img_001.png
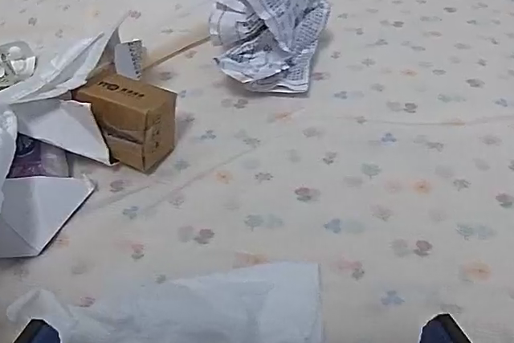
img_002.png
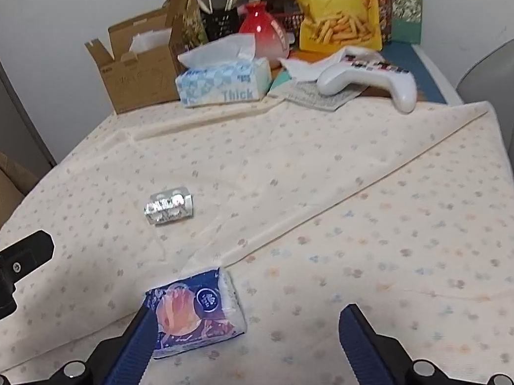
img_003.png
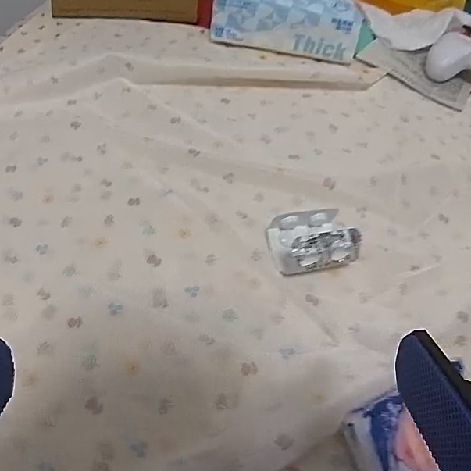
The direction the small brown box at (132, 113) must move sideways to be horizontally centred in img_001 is right.
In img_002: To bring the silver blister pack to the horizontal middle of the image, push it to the right.
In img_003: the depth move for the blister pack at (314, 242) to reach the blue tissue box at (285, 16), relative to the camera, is farther
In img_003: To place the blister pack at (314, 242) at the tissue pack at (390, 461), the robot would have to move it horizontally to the right in the image.
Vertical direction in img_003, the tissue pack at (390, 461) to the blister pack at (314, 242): up.
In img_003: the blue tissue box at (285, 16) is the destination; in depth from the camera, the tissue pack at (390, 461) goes farther
